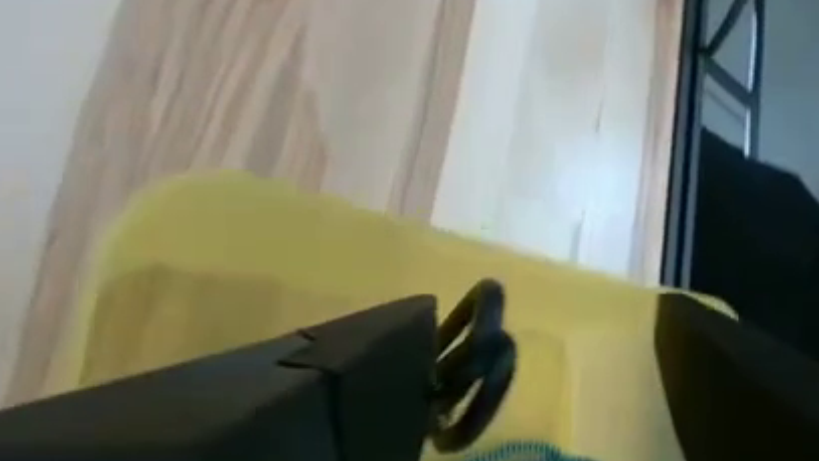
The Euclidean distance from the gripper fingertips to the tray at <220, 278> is 4 inches.
